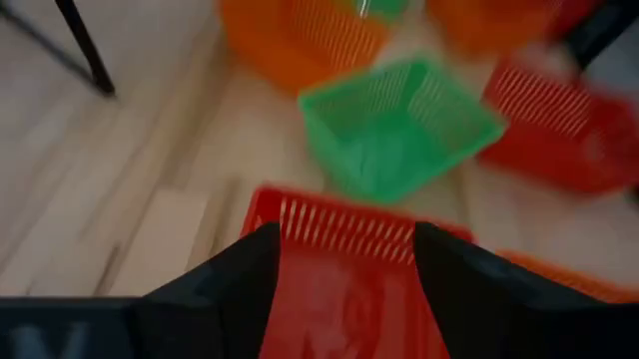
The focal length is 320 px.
Of the spot at pixel (75, 91) and the spot at pixel (380, 311), the camera is closer to the spot at pixel (380, 311).
Judging by eye, the spot at pixel (238, 160) is 11.0 inches from the camera.
The estimated depth of the spot at pixel (540, 156) from the camera is 12.0 inches.
